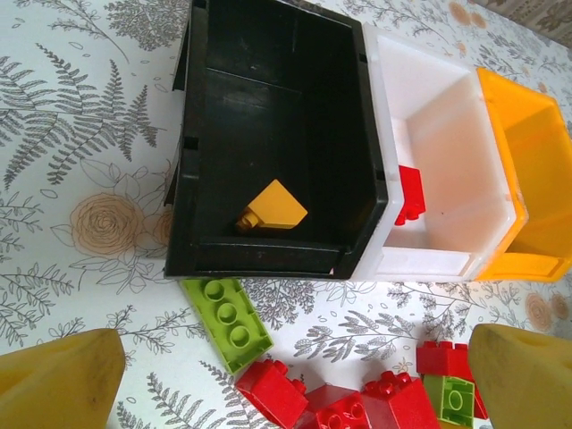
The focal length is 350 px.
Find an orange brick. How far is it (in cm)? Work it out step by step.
Position in the image: (273, 207)
Opposite edges: (254, 199), (282, 229)
Size in pixels = √((282 - 254)² + (229 - 199)²) = 41 px
Physical size ≈ 2.7 cm
Depth = focal length · physical size / size in pixels = 350 · 2.7 / 41 = 23.0 cm
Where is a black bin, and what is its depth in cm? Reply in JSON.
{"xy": [192, 135], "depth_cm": 16.7}
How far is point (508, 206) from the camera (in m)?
0.26
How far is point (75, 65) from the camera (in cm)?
23.3
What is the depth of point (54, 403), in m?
0.07
